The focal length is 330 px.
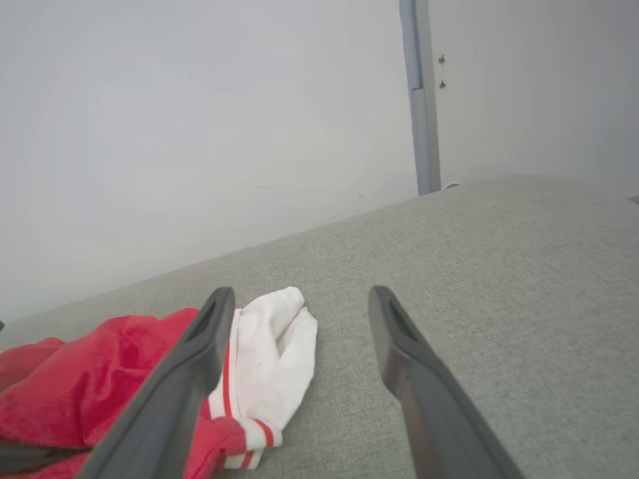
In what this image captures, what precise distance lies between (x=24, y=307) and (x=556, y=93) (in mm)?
1088

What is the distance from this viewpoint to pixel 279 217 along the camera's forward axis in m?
0.594

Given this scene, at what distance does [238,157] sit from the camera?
0.530 metres

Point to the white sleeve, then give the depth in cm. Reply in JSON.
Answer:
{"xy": [274, 360], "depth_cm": 20.7}

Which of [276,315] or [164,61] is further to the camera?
[164,61]

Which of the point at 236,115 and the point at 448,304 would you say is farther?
the point at 236,115

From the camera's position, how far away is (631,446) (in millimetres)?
154

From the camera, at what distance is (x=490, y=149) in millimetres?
679

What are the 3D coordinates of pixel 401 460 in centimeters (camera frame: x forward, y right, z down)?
(17.1, 4.2, 11.4)

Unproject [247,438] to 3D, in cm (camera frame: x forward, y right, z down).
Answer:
(16.1, -3.6, 10.0)

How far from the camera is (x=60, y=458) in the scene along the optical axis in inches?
6.77

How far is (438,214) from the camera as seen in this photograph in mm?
362

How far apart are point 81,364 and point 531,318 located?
290 millimetres

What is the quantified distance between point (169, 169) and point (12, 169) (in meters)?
0.235

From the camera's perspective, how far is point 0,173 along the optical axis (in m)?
0.454

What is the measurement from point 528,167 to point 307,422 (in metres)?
0.732

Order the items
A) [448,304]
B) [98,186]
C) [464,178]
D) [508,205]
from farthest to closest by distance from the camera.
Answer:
[464,178], [98,186], [508,205], [448,304]

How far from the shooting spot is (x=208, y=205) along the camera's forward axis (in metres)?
0.554

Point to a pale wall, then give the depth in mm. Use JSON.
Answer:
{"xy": [134, 133], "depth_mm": 476}
